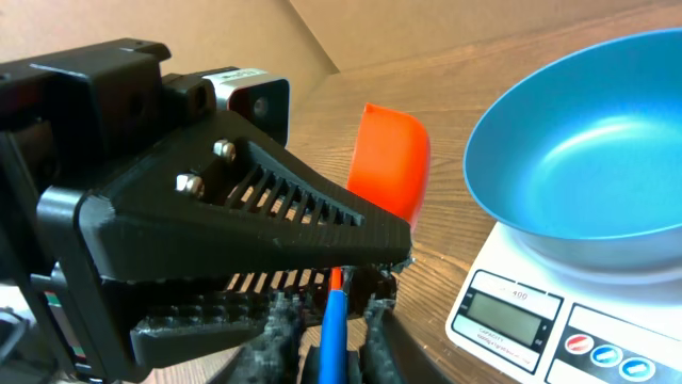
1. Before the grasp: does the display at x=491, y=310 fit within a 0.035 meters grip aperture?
yes
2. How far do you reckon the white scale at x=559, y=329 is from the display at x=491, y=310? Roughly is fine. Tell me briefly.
I'd say 0.05 meters.
